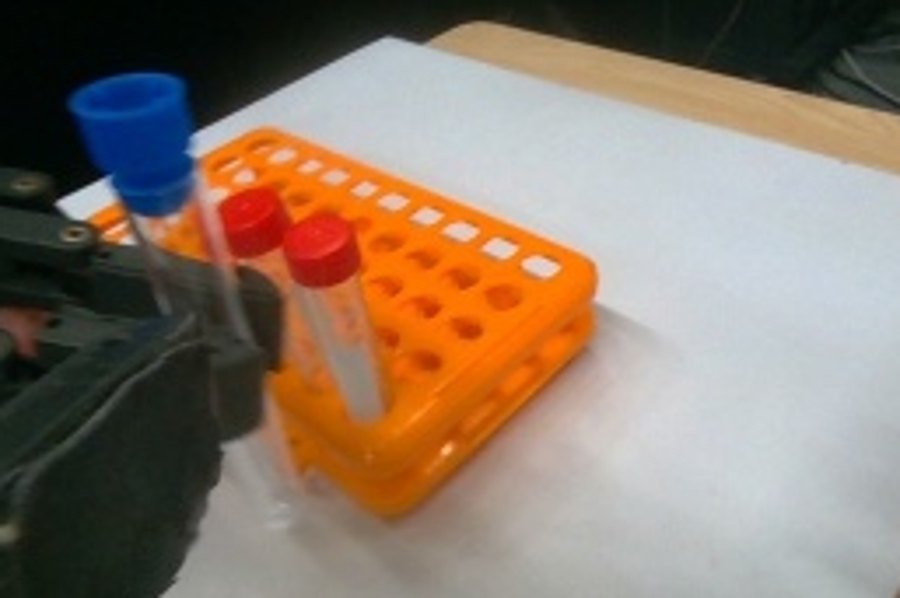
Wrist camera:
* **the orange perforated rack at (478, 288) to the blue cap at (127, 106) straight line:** 185mm
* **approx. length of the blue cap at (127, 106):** 23mm
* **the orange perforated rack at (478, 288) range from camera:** 297mm
